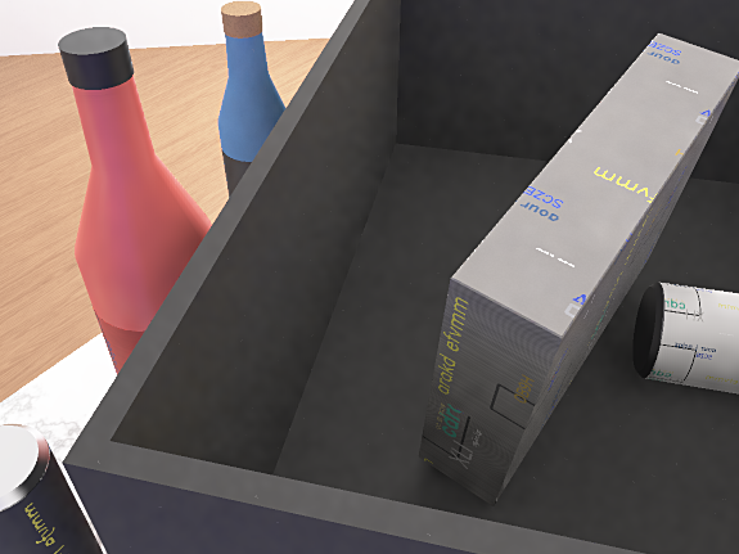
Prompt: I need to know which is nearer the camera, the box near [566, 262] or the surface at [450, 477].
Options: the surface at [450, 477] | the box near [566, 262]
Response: the box near [566, 262]

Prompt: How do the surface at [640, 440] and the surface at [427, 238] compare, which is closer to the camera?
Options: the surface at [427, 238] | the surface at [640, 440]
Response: the surface at [640, 440]

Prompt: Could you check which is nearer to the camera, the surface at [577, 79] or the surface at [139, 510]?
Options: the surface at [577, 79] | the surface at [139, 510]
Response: the surface at [139, 510]

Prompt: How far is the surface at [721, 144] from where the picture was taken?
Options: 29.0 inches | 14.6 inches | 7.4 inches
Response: 29.0 inches

